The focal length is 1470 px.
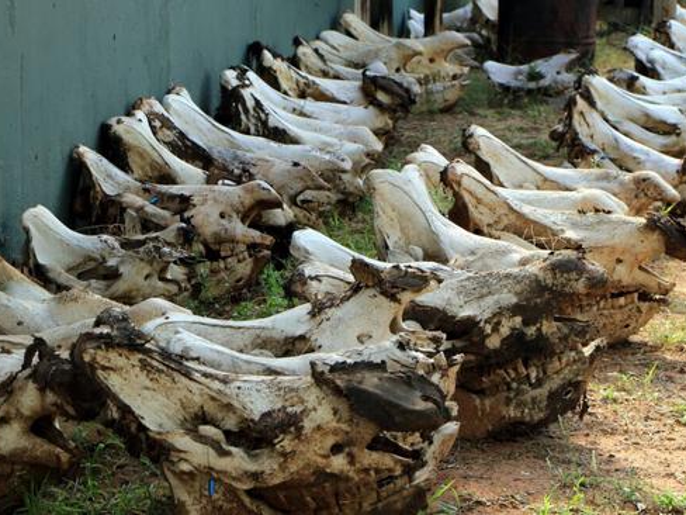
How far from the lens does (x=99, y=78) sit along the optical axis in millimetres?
6259

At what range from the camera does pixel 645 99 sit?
834 cm

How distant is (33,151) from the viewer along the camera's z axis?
5.47 meters

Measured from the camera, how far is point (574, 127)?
7634mm

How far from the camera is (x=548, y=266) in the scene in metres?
4.26

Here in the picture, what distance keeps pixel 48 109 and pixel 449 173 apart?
61.1 inches

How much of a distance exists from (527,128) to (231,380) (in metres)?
6.58

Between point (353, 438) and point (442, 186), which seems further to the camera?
point (442, 186)

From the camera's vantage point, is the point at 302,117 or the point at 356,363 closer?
the point at 356,363

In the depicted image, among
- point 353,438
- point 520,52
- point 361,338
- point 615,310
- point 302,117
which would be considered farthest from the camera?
point 520,52

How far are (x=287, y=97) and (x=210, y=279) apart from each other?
106 inches

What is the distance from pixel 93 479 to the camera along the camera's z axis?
3.88 m

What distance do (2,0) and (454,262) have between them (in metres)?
1.84

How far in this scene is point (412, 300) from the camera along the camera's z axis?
4.05 metres

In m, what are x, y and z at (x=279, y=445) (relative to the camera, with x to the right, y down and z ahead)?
(-0.14, 0.41, 3.24)

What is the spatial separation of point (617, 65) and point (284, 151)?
617cm

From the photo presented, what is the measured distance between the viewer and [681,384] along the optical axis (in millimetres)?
4950

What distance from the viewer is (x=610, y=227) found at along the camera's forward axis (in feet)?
17.3

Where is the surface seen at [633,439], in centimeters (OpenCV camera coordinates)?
(86, 54, 437)

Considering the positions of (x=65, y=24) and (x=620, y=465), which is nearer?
(x=620, y=465)

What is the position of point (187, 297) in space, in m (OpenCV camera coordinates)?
(-0.57, 0.15, 5.40)

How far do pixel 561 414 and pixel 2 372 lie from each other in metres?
1.62

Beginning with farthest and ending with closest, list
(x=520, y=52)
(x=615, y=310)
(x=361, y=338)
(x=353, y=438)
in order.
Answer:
(x=520, y=52)
(x=615, y=310)
(x=361, y=338)
(x=353, y=438)
